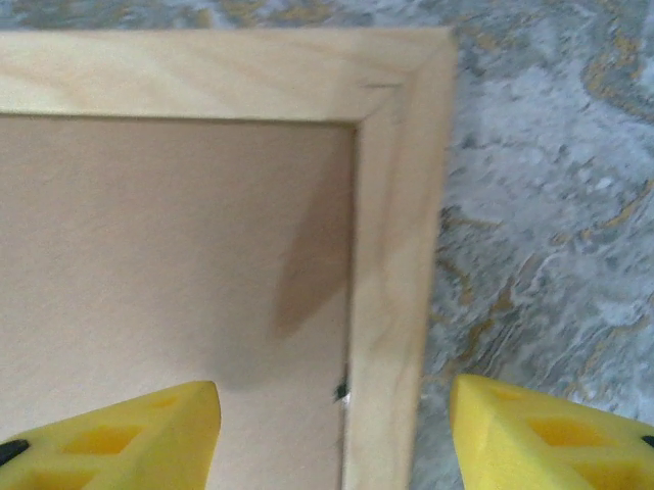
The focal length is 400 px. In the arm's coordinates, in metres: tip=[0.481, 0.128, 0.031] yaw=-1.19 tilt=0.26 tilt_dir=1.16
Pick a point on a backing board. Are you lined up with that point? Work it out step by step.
Backing board: at (174, 255)
Spot straight below the gripper: (336, 384)
Offset right in the image ≈ -0.036 m
Offset up in the image ≈ 0.033 m
Image right, in the arm's axes = (cos(yaw), sin(yaw)) = (cos(-1.19), sin(-1.19)) = (0.372, -0.928)
Image up, in the arm's axes = (-sin(yaw), cos(yaw)) = (0.928, 0.372)
Move = offset right × image right + offset up × image up = -0.036 × (0.372, -0.928) + 0.033 × (0.928, 0.372) = (0.017, 0.046) m
New position = tip + move = (0.481, 0.128) + (0.017, 0.046) = (0.498, 0.174) m
Length of the move = √(0.017² + 0.046²) = 0.049 m
Lined up (within 0.02 m)? 0.049 ≥ 0.02, so no
